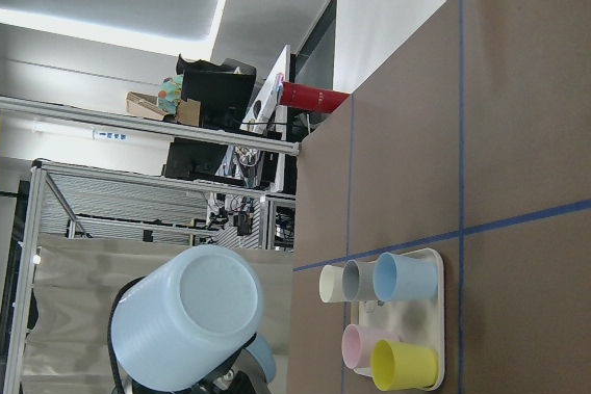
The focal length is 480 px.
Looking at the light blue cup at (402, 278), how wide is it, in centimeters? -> 6.6 centimeters
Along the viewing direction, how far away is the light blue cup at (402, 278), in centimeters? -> 70.9 centimeters
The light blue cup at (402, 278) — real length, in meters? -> 0.097 meters
